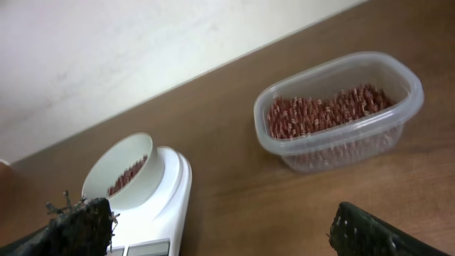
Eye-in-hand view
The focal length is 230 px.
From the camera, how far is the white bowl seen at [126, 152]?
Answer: 14.9 in
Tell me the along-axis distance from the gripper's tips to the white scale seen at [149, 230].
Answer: 5.7 in
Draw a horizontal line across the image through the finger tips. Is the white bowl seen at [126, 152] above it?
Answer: yes
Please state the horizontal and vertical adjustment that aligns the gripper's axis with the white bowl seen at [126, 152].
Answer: left 6.5 in, down 4.9 in
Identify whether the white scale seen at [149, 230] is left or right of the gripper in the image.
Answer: left
